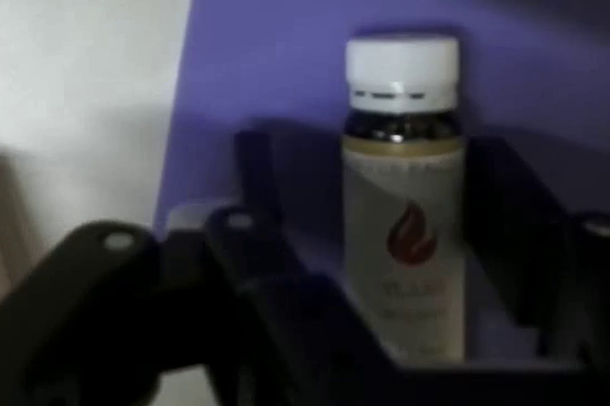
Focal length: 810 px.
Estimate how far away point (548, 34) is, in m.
0.175
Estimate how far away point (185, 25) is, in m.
0.173
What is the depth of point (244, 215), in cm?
12.7
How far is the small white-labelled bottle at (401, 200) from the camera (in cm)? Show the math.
True size ≈ 2.2 cm
Endpoints: (343, 200), (460, 200)
Size in pixels = 460 - 343 = 117 px
Distance = focal length * true size / size in pixels = 810 * 2.2 / 117 = 15.2 cm
